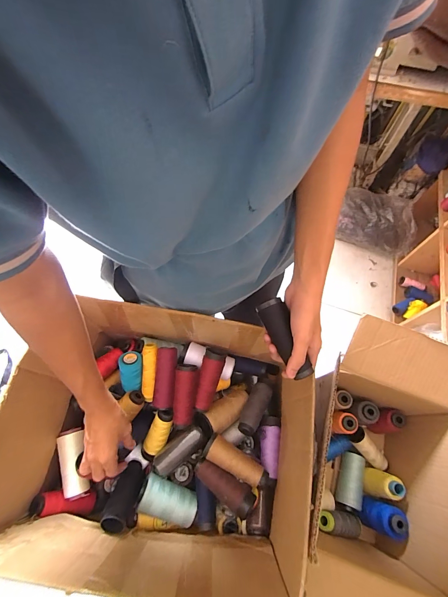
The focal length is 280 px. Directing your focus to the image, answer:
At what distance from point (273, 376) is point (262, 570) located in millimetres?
345

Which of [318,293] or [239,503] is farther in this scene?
[239,503]

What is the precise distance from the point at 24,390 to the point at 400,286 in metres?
1.491

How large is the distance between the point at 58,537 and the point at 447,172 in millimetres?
1747

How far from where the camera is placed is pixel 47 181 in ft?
0.605

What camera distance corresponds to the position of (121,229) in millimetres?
246

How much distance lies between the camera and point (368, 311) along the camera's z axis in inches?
55.52

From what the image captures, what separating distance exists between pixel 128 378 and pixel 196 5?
550 mm

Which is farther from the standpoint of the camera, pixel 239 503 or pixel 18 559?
pixel 239 503

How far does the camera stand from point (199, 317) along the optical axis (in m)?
0.471

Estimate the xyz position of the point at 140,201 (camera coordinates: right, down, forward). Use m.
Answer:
(-0.069, -0.079, 0.231)

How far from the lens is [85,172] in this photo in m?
0.193

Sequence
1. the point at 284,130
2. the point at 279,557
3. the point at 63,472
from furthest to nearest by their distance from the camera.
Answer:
1. the point at 63,472
2. the point at 279,557
3. the point at 284,130

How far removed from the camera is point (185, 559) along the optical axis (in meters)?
0.421

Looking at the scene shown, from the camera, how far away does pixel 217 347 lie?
60.6 cm

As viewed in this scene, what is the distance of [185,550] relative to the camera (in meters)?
0.451

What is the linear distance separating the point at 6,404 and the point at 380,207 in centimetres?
154.8

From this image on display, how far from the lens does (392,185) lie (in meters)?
1.529

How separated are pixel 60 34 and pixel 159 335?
1.707 ft

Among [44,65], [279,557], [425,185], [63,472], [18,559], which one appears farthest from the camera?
[425,185]

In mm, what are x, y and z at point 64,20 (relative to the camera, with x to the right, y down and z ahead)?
(-73, -127, 129)

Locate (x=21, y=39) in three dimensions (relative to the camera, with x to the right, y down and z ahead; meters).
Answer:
(-0.092, -0.118, 0.129)

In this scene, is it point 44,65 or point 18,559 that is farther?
point 18,559
